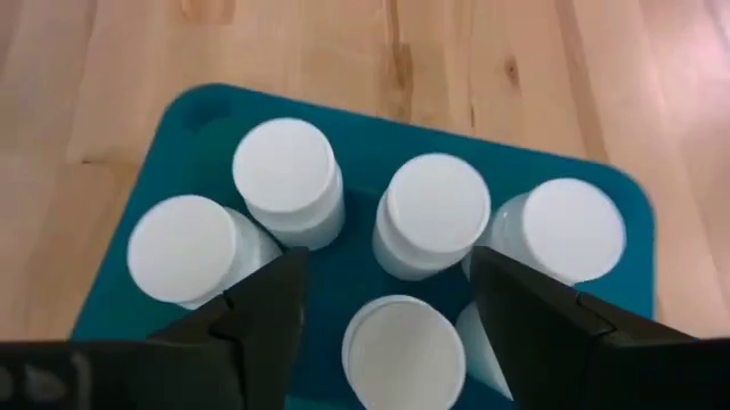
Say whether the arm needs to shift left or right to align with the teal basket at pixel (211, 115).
Left.
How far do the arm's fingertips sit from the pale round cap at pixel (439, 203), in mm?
29 mm.
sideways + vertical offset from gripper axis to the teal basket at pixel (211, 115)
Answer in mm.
Left: 71 mm, up: 36 mm.
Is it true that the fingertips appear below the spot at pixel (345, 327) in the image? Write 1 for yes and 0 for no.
0.
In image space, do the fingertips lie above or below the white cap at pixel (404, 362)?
Above.
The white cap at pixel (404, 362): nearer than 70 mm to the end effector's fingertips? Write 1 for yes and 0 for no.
1
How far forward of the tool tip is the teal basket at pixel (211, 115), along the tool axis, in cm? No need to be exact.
5 cm.
